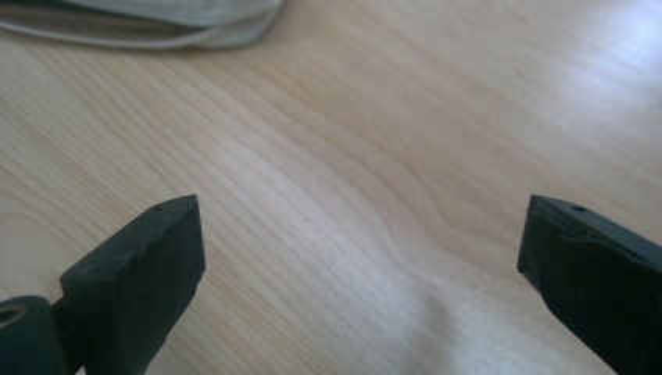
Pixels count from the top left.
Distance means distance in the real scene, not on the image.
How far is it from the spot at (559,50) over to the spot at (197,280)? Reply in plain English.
The direct distance between the spot at (559,50) and the spot at (197,280) works out to 23.6 cm.
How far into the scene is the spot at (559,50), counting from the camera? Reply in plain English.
By my estimate, the spot at (559,50) is 20.5 cm from the camera.
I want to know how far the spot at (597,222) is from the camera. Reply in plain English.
In this image, the depth of the spot at (597,222) is roughly 7.4 cm.
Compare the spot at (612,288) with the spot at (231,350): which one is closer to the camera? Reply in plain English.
Weighing the spot at (612,288) against the spot at (231,350) for camera distance, the nearer is the spot at (612,288).
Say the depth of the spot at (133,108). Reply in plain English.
Seen from the camera, the spot at (133,108) lies at a depth of 17.3 cm.
